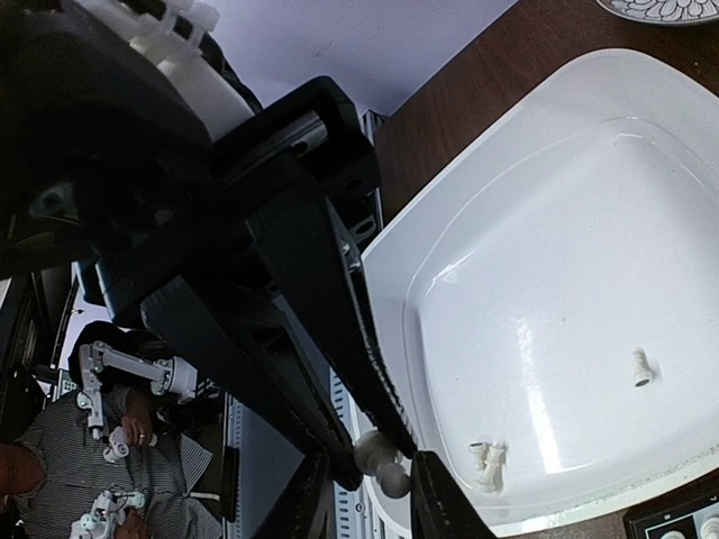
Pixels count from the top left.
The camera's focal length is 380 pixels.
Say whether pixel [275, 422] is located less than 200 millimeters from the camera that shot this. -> yes
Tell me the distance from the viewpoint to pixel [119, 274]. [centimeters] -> about 9.2 centimeters
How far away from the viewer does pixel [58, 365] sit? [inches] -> about 98.3 inches
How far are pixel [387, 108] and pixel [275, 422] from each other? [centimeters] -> about 61.7 centimeters
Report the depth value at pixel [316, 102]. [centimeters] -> about 9.8 centimeters
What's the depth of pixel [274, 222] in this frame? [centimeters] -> about 8.9 centimeters
